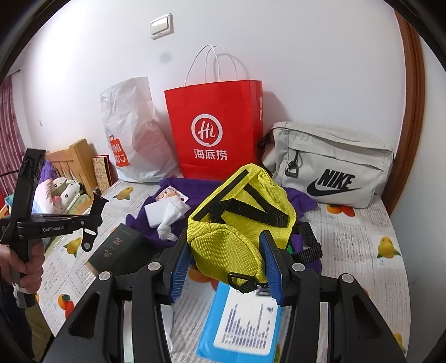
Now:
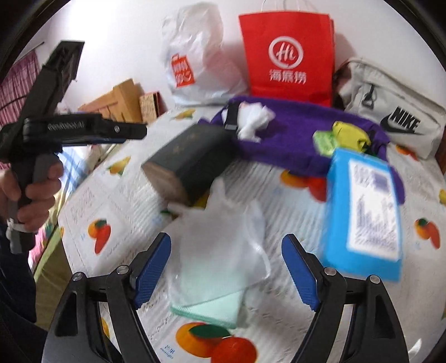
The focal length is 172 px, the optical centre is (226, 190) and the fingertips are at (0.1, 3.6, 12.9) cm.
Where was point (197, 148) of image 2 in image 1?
[122, 251]
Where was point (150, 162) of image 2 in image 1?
[89, 263]
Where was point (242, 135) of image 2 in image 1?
[160, 232]
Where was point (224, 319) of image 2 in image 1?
out of view
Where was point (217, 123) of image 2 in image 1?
[142, 218]
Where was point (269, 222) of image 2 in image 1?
[177, 311]
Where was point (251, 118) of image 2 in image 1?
[167, 215]
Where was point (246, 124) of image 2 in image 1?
[163, 221]
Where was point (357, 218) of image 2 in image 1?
[226, 324]
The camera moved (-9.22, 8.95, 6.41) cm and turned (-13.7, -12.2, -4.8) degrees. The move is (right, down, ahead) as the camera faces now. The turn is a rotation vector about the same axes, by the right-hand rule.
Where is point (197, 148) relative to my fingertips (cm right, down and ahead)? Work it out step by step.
Same point in image 1: (122, 251)
Lens distortion: too large to triangulate
Depth by eye: about 21.9 cm
Right of the camera: about -3.8 cm
Down from the camera: about -5.5 cm
From the fingertips = (right, down, depth) - fingertips = (-3.8, -5.5, 21.9) - (0.1, 3.6, 12.9) = (-3.9, -9.1, 9.0) cm
Between the fingers? no
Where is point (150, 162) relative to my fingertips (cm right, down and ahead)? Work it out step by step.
Same point in image 1: (89, 263)
Lens distortion: too large to triangulate
Depth by eye: about 21.8 cm
Right of the camera: about -10.5 cm
Down from the camera: about -3.7 cm
From the fingertips = (right, down, depth) - fingertips = (-10.5, -3.7, 21.8) - (0.1, 3.6, 12.9) = (-10.6, -7.3, 8.9) cm
Between the fingers? no
